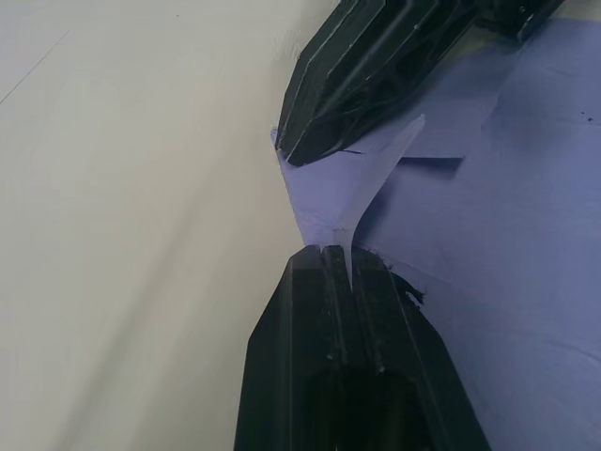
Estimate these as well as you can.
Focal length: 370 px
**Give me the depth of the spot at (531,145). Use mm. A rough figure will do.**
From the lens, the spot at (531,145) is about 100 millimetres away.

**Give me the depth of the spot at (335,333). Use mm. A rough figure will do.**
From the lens, the spot at (335,333) is about 61 millimetres away.

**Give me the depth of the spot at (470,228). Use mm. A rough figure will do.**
From the lens, the spot at (470,228) is about 93 millimetres away.

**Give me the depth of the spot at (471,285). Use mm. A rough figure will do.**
From the lens, the spot at (471,285) is about 88 millimetres away.

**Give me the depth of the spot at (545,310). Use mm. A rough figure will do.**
From the lens, the spot at (545,310) is about 80 millimetres away.

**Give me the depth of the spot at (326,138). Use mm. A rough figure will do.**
From the lens, the spot at (326,138) is about 107 millimetres away.

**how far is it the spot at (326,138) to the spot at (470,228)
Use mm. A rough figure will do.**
The distance of the spot at (326,138) from the spot at (470,228) is about 46 millimetres.

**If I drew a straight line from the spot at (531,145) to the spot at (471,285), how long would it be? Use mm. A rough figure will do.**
A straight line from the spot at (531,145) to the spot at (471,285) would be 45 millimetres long.

